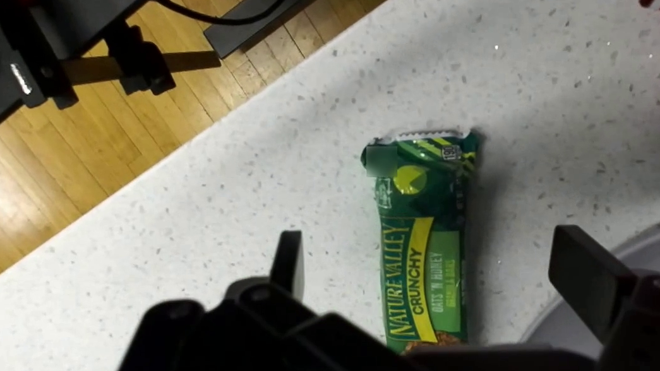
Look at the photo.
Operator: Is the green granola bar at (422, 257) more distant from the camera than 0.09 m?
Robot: yep
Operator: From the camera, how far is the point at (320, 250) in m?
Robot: 0.245 m
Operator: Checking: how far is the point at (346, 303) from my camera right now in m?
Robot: 0.251 m
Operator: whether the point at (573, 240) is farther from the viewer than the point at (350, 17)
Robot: nope
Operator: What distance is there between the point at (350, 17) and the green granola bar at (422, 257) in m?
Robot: 1.031 m
